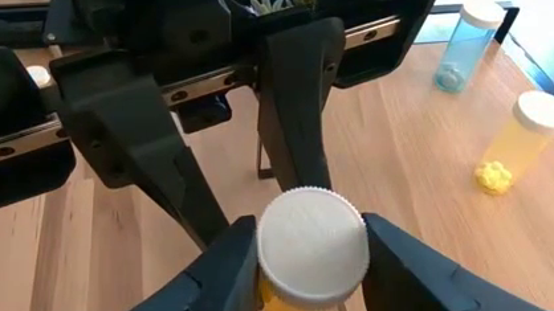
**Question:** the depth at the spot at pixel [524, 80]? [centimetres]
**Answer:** Approximately 33.2 centimetres

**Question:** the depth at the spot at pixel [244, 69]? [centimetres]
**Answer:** Approximately 15.8 centimetres

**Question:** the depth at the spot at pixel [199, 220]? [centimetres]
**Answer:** Approximately 12.9 centimetres

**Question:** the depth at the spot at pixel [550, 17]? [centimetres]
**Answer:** Approximately 237.9 centimetres

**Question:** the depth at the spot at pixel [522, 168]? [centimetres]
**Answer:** Approximately 24.8 centimetres

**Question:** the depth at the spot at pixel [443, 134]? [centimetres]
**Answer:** Approximately 29.0 centimetres

